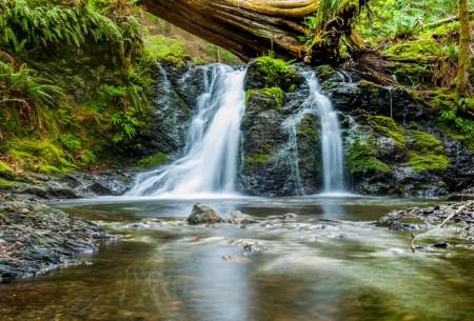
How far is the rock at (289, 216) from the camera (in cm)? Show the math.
Opposite edges: (281, 216), (297, 215)
Actual size: about 19.4 cm
Size in the image = sqrt((297 - 281)^2 + (216 - 215)^2) = 16 px
Focal length: about 480 px
Distance from the camera = focal length * actual size / size in the image = 480 * 19.4 / 16 = 582.0 cm
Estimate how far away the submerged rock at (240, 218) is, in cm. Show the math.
Opposite edges: (227, 216), (256, 221)
Actual size: about 33.3 cm
Size in the image = sqrt((256 - 227)^2 + (221 - 216)^2) = 29 px
Distance from the camera = focal length * actual size / size in the image = 480 * 33.3 / 29 = 551.2 cm
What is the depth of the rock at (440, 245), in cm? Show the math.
Opposite edges: (432, 245), (448, 245)
Actual size: about 12.8 cm
Size in the image = 448 - 432 = 16 px
Distance from the camera = focal length * actual size / size in the image = 480 * 12.8 / 16 = 384.0 cm
